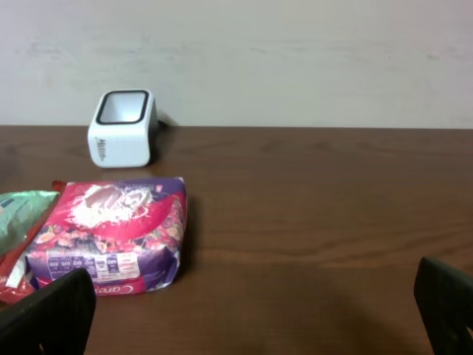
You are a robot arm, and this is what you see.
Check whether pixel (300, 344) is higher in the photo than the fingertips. No.
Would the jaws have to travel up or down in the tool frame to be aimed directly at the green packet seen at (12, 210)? You'd move down.
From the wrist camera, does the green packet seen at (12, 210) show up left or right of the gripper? left
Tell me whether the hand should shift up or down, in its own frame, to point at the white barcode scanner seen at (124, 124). You'd move down.
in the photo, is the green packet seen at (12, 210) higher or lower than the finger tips The green packet seen at (12, 210) is higher in the photo.
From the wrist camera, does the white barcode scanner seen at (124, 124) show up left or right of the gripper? left
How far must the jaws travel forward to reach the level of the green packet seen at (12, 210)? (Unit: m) About 0.213 m, forward only.
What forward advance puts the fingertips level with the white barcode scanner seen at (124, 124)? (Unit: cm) Still 38.0 cm.
